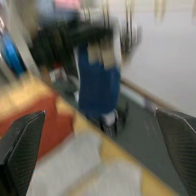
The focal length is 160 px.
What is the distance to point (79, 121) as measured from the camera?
414 mm

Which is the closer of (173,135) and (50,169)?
(173,135)

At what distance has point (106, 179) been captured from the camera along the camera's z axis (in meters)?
0.303

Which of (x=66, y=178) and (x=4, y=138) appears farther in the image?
(x=66, y=178)

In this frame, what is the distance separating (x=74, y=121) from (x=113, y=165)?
0.148 metres

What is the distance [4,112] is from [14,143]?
45.7cm

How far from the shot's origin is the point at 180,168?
81mm

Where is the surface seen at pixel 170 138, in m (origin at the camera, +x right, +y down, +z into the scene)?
(0.040, 0.022, 0.089)

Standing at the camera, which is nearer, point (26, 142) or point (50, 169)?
point (26, 142)

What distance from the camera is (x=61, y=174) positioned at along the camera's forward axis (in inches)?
12.36

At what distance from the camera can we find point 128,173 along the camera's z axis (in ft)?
1.017

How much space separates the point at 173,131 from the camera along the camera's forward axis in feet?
0.283

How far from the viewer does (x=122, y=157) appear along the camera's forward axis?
0.337m

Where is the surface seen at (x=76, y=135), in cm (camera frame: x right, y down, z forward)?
(-5.2, 9.1, 38.2)

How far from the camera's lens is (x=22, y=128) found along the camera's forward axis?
0.071 metres

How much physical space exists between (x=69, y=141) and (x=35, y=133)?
0.986ft

